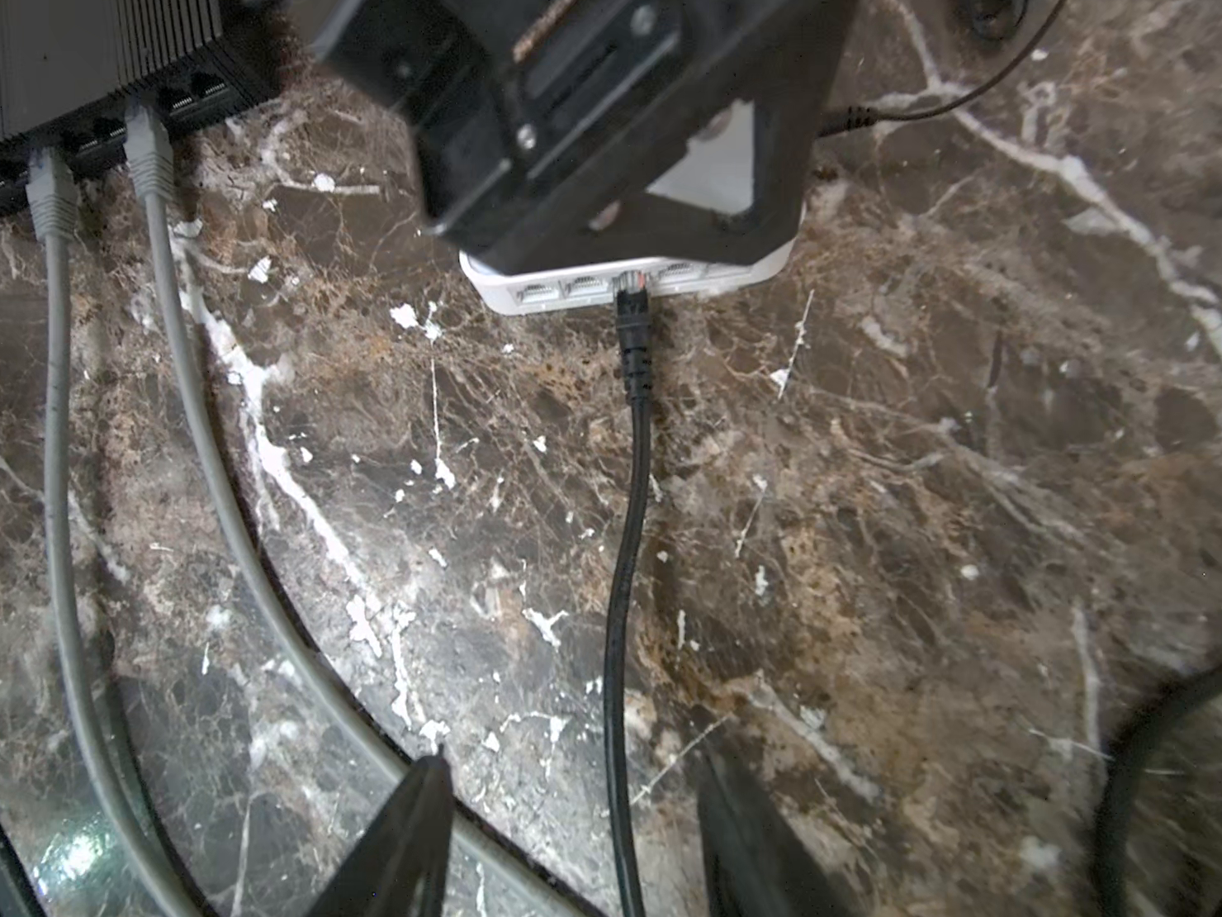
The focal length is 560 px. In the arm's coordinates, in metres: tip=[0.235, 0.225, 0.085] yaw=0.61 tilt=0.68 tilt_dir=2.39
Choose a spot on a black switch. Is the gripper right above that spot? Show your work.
Black switch: pixel (68, 77)
Spot straight below the gripper: (611, 696)
Error right in the image ≈ -0.198 m
Error up in the image ≈ 0.203 m
Image right, in the arm's axes = (cos(yaw), sin(yaw)) = (cos(0.61), sin(0.61)) = (0.820, 0.573)
Image up, in the arm's axes = (-sin(yaw), cos(yaw)) = (-0.573, 0.820)
Move = error right × image right + error up × image up = -0.198 × (0.820, 0.573) + 0.203 × (-0.573, 0.820) = (-0.279, 0.053) m
New position = tip + move = (0.235, 0.225) + (-0.279, 0.053) = (-0.044, 0.278) m
Distance to move = √((-0.279)² + 0.053²) = 0.284 m
Lined up (within 0.02 m)? 0.284 ≥ 0.02, so no
